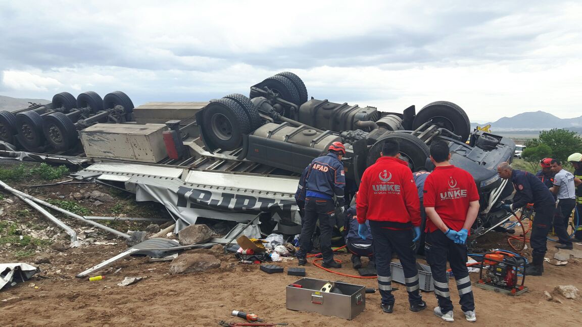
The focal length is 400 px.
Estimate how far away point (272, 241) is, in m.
5.910
